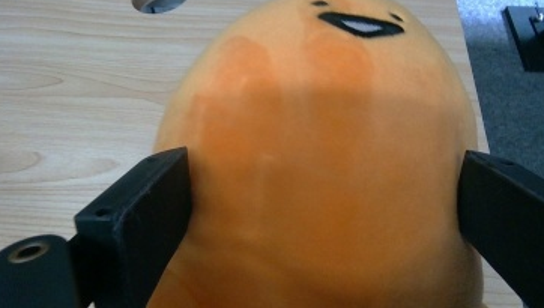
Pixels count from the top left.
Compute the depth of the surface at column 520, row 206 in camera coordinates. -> 6.6 cm from the camera.
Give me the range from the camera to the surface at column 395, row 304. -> Estimated at 7.9 cm.
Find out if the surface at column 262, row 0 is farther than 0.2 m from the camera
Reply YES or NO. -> YES
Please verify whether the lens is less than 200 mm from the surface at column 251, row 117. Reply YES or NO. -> YES
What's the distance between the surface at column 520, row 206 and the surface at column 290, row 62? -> Best guess: 6.1 cm.
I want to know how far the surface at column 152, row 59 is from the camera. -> 24.8 cm or so.
